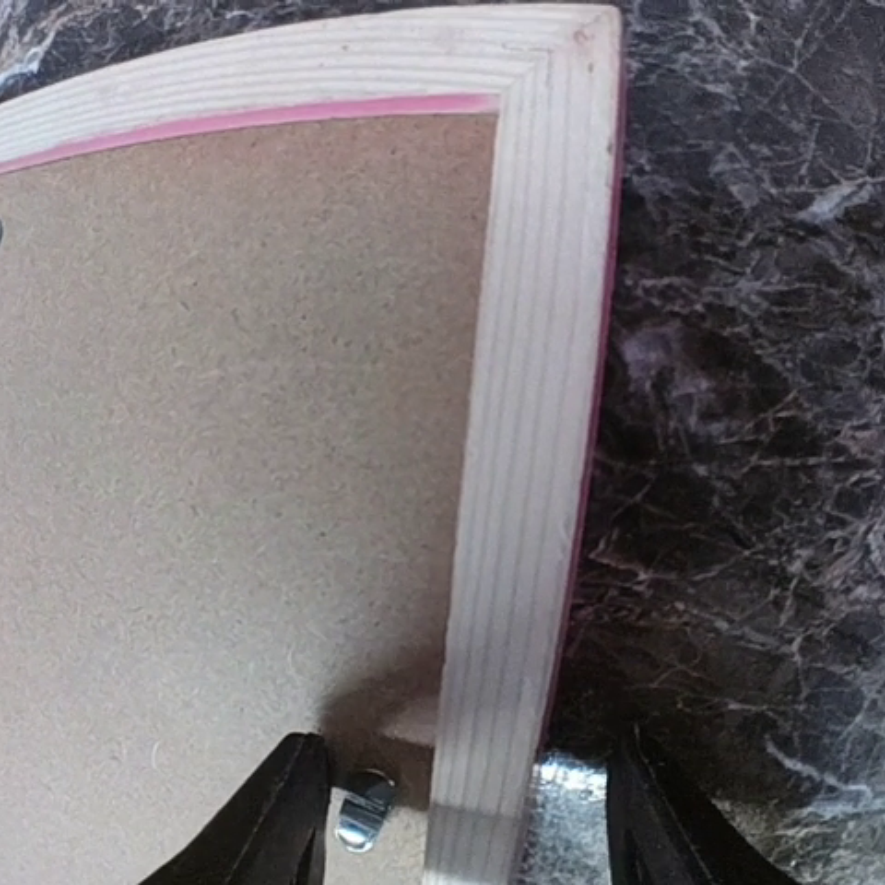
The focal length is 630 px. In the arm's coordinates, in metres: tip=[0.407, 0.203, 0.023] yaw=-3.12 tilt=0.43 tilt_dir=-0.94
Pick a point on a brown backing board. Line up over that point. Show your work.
Brown backing board: pixel (181, 410)
Spot straight below the gripper: (468, 764)
Offset right in the picture ≈ -0.051 m
Offset up in the picture ≈ 0.057 m
Picture right, in the arm's axes = (cos(yaw), sin(yaw)) = (cos(-3.12), sin(-3.12)) = (-1.000, -0.022)
Picture up, in the arm's axes = (-sin(yaw), cos(yaw)) = (0.022, -1.000)
Move = offset right · picture right + offset up · picture up = -0.051 · (-1.000, -0.022) + 0.057 · (0.022, -1.000) = (0.052, -0.056) m
Goal = tip + move = (0.407, 0.203) + (0.052, -0.056) = (0.459, 0.147) m
Length of the move = √(0.052² + (-0.056)²) = 0.076 m
Lined up before the move (within 0.02 m)? 0.076 ≥ 0.02, so no
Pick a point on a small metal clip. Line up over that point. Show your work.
Small metal clip: pixel (369, 791)
Spot straight below the gripper: (468, 764)
Offset right in the picture ≈ -0.017 m
Offset up in the picture ≈ -0.010 m
Picture right, in the arm's axes = (cos(yaw), sin(yaw)) = (cos(-3.12), sin(-3.12)) = (-1.000, -0.022)
Picture up, in the arm's axes = (-sin(yaw), cos(yaw)) = (0.022, -1.000)
Move = offset right · picture right + offset up · picture up = -0.017 · (-1.000, -0.022) + (-0.010) · (0.022, -1.000) = (0.017, 0.010) m
Goal = tip + move = (0.407, 0.203) + (0.017, 0.010) = (0.424, 0.213) m
Length of the move = √(0.017² + 0.010²) = 0.01972 m
Lined up before the move (within 0.02 m)? 0.01972 < 0.02, so yes
